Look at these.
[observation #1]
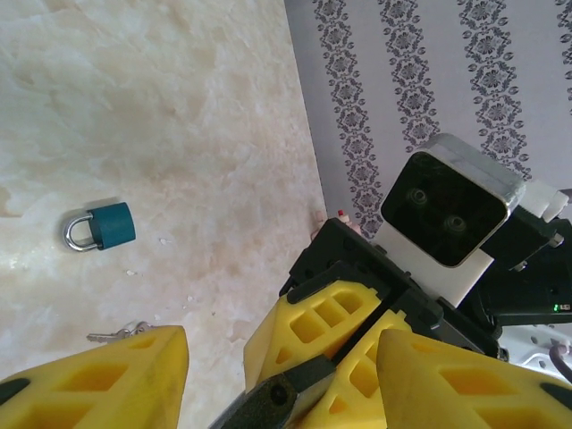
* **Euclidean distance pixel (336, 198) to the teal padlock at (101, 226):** 58.2 cm.
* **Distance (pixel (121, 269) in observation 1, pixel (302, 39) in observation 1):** 66.4 cm.
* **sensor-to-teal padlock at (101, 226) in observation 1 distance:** 30.4 cm.
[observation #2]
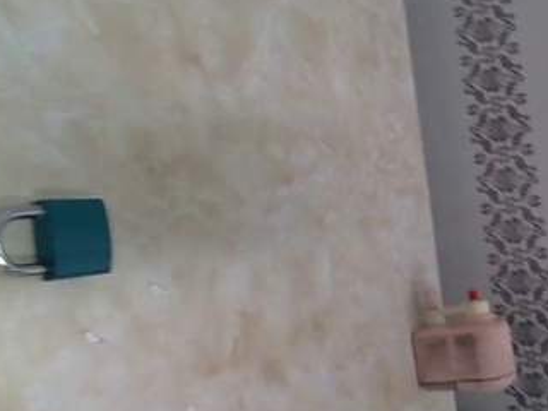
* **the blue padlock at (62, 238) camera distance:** 31.3 cm.
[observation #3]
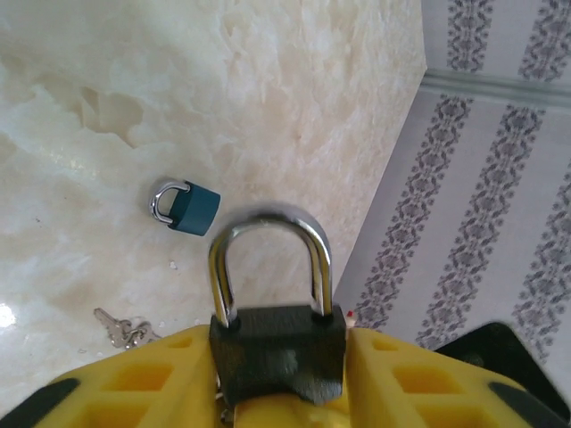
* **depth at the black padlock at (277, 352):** 8.0 cm.
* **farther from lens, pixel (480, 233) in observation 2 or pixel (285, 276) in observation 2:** Pixel (480, 233) in observation 2.
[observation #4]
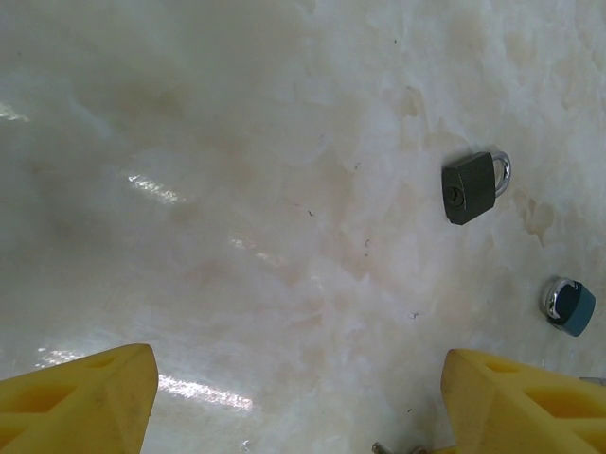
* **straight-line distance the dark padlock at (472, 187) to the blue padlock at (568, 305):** 16.7 cm.
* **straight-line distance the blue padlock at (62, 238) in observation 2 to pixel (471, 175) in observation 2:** 58.3 cm.
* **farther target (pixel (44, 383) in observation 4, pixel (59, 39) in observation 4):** Pixel (59, 39) in observation 4.
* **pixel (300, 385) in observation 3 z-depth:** 8.5 cm.
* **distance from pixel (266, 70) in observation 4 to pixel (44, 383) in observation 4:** 11.6 cm.
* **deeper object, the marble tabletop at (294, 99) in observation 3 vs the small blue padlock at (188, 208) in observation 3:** The marble tabletop.
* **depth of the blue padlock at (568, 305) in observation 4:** 28.0 cm.
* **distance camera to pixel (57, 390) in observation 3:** 6.1 cm.
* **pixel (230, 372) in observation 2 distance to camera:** 41.7 cm.
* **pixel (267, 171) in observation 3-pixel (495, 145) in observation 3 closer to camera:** Pixel (267, 171) in observation 3.
